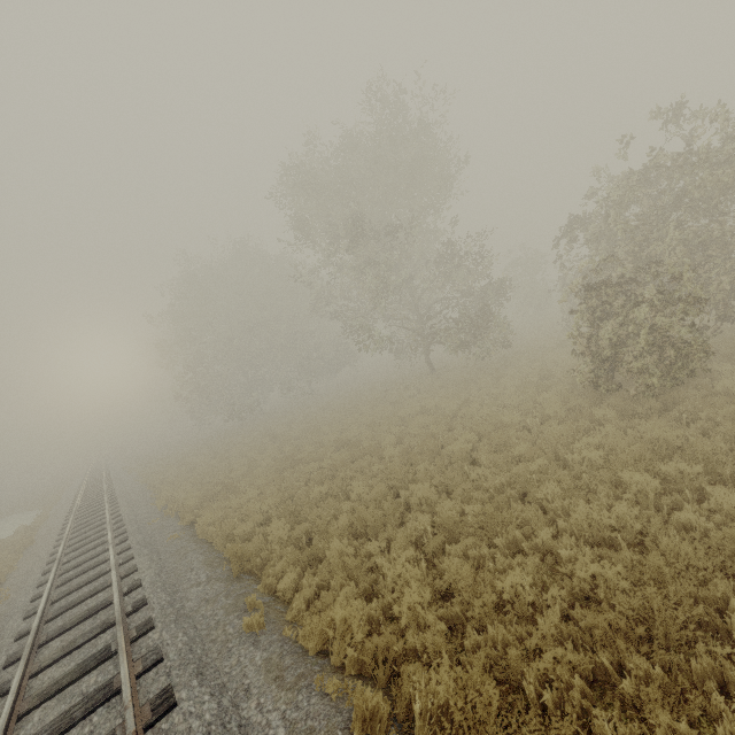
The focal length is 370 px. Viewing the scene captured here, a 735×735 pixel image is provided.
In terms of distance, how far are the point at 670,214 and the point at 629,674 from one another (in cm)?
1371

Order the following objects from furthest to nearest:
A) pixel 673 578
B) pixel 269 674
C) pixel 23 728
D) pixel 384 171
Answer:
1. pixel 384 171
2. pixel 23 728
3. pixel 269 674
4. pixel 673 578

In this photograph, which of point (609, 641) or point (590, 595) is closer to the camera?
point (609, 641)

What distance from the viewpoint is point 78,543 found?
14500mm

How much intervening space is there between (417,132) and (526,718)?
2488cm

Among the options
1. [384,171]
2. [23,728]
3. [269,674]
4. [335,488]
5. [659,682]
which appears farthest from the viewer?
[384,171]

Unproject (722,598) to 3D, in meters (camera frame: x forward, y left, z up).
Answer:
(4.11, -3.97, -2.59)

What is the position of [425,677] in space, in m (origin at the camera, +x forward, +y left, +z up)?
(4.23, -0.67, -3.56)

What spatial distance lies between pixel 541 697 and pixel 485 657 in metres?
0.81

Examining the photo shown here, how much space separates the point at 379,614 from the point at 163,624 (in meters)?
4.28

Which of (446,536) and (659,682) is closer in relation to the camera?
(659,682)

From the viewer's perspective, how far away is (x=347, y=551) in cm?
743

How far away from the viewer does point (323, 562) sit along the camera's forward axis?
7.53m

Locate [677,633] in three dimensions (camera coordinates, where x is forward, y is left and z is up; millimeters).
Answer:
(3936, -3314, -2847)

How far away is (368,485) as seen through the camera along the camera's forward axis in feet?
36.4

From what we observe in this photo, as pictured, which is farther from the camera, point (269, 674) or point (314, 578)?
point (314, 578)

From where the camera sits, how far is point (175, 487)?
18.9 m

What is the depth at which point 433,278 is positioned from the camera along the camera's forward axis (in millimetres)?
21891

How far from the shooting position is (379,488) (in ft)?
31.4

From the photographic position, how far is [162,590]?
27.0ft

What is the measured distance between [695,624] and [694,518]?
176 cm

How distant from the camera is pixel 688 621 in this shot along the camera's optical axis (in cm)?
380
